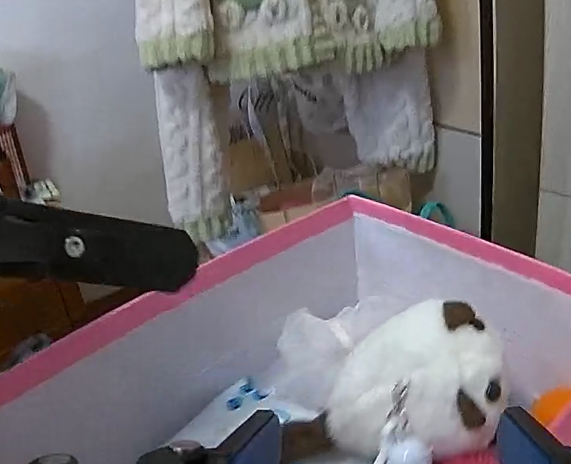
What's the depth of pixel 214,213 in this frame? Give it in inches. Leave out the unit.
43.8
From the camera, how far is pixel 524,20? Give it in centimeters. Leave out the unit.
108.8
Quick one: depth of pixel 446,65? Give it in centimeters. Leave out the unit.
117.8
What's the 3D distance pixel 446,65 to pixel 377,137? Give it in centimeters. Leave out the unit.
21.4
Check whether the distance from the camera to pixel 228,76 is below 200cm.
yes
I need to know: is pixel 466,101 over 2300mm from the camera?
no
